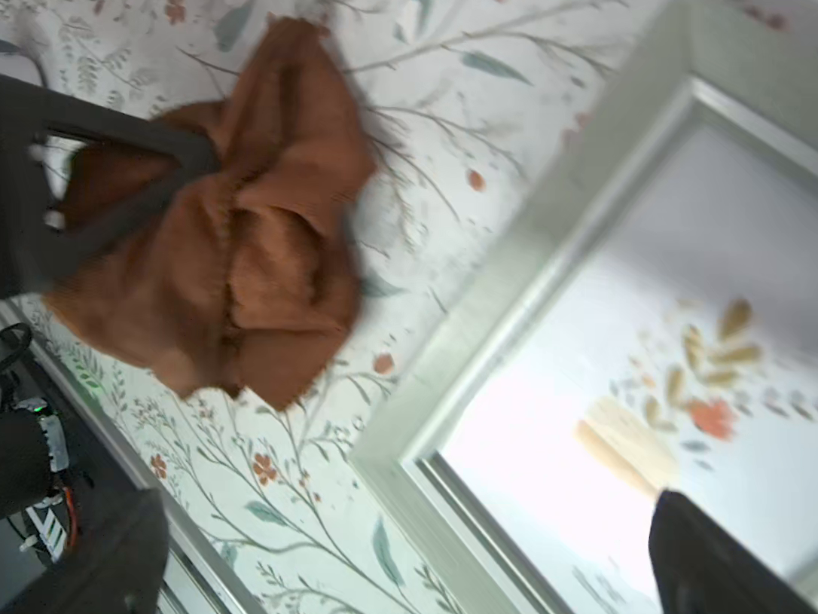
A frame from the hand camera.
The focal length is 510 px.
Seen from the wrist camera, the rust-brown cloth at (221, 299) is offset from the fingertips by 8 cm to the left.
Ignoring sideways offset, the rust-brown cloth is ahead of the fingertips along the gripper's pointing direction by 11 cm.
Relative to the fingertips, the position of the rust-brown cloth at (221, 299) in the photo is higher.
